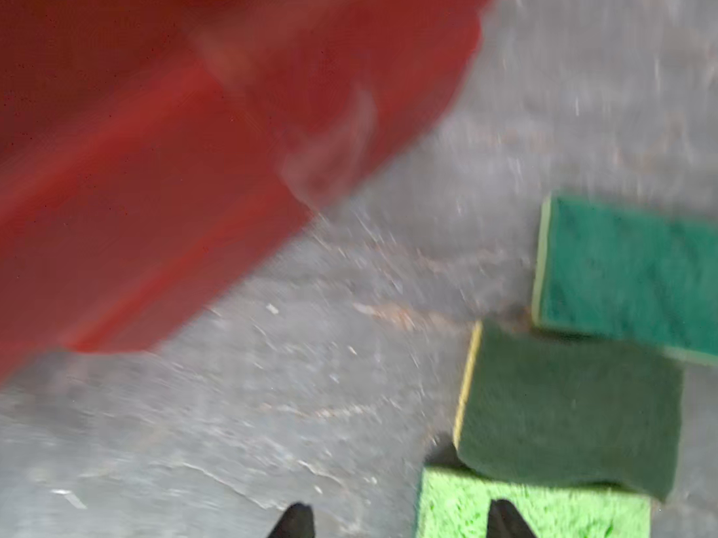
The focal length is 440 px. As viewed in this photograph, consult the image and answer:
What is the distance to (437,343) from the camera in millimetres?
241

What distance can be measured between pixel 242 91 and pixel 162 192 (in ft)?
0.118

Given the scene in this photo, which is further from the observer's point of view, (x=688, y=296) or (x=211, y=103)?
(x=688, y=296)

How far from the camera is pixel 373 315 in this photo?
24.3 centimetres

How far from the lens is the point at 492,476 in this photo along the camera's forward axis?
208 millimetres

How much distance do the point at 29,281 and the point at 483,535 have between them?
20.2 centimetres

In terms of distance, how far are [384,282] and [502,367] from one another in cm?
7.6

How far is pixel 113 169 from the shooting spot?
110mm

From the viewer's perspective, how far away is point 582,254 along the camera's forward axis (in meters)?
0.232

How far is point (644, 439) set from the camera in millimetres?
210

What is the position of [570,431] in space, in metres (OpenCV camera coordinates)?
(0.107, 0.076, 0.211)

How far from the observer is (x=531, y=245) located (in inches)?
9.93

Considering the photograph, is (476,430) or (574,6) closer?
(476,430)

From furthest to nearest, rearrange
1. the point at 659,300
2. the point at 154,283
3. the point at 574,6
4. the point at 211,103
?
the point at 574,6 → the point at 659,300 → the point at 154,283 → the point at 211,103

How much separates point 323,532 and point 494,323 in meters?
0.135

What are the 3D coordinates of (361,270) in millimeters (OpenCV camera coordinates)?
(2, 1, 247)

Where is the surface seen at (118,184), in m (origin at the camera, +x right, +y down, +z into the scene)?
(-0.059, -0.020, 0.116)

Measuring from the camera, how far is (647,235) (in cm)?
23.3

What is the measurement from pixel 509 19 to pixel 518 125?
0.226 feet

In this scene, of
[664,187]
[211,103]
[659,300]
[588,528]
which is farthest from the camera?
[664,187]

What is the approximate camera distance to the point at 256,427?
0.760ft

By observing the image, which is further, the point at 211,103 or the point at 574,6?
the point at 574,6

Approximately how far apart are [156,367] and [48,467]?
6.3 centimetres
